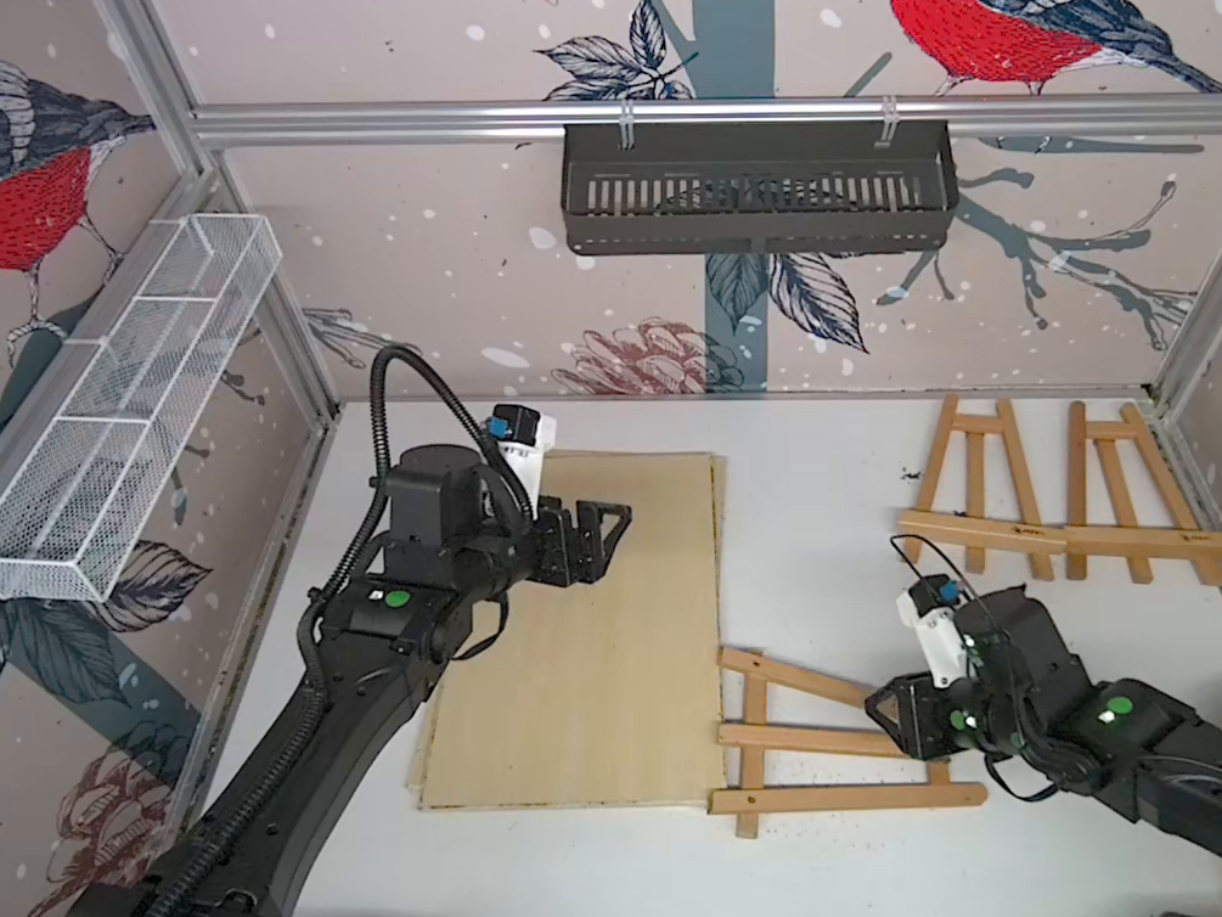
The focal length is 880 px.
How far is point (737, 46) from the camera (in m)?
0.921
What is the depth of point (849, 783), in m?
0.885
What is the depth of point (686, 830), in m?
0.863
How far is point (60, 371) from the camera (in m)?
0.754
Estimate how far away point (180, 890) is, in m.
0.417
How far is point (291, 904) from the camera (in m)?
0.450
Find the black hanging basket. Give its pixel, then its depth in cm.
(888, 187), 95.3 cm
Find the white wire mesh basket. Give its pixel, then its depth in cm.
(72, 512), 71.7 cm
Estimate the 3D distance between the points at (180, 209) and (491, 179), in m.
0.326
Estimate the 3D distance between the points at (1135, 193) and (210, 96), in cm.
104.0
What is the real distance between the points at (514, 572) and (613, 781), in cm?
29.1
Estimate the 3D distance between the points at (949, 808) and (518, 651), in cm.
47.0
